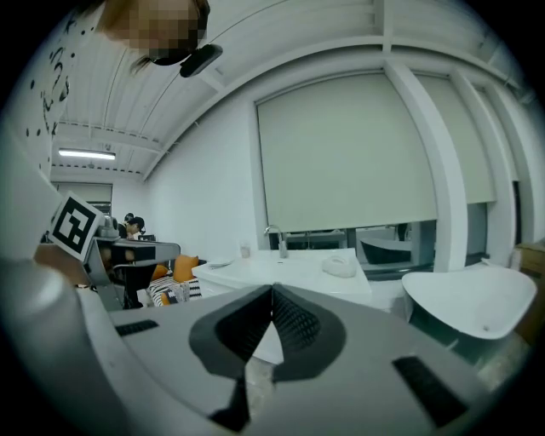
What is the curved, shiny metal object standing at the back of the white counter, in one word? Faucet
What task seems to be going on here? A gripper seems to be working near a white sink counter, perhaps to handle something there, but the exact task isn't clear.
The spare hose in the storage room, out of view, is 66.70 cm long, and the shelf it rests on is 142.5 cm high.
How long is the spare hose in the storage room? The spare hose is 66.70 cm long.
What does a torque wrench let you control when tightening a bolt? How much torque is applied
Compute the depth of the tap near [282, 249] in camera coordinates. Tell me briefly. The tap near [282, 249] sits 35.2 inches from the camera.
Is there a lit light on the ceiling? Yes, a long light on the ceiling at the left is lit.
